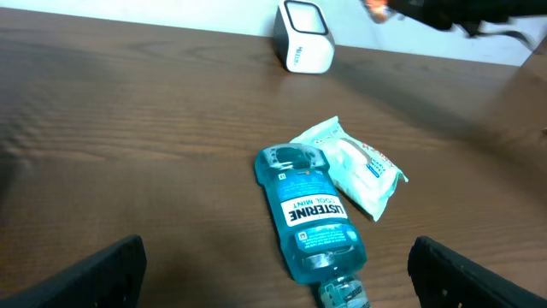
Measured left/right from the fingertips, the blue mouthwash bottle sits 36 mm right.
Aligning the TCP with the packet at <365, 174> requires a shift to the right.
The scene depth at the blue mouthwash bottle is 211 mm.
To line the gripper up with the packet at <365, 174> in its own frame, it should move 93 mm right and 73 mm down.
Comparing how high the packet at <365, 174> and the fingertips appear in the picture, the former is higher.
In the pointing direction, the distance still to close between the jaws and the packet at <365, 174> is 178 mm.
